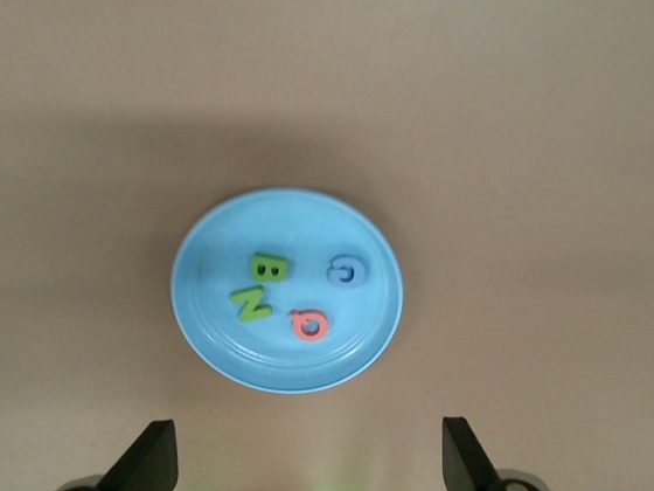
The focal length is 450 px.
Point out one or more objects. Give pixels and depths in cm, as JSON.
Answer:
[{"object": "blue plate", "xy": [214, 330], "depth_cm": 41.7}]

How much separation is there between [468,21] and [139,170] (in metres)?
0.278

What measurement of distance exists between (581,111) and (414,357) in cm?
25.8

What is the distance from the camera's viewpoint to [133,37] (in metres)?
0.336

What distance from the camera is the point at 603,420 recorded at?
46.5cm

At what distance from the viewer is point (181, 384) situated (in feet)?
1.472

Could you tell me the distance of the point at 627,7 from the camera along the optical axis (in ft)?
1.068

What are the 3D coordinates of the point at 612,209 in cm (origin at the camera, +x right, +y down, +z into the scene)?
(24.6, -3.1, 38.1)

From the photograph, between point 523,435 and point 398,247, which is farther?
point 523,435

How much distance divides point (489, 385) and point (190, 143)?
0.362 meters

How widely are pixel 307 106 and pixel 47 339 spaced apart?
1.076 ft

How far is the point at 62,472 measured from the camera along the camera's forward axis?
1.618 ft

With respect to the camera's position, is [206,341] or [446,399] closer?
[206,341]

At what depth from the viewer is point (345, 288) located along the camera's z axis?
0.399m

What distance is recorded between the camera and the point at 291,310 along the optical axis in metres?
0.412

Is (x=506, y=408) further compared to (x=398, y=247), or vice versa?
(x=506, y=408)

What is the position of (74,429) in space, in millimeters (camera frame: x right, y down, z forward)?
(-265, 193, 471)

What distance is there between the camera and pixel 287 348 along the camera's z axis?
427 mm
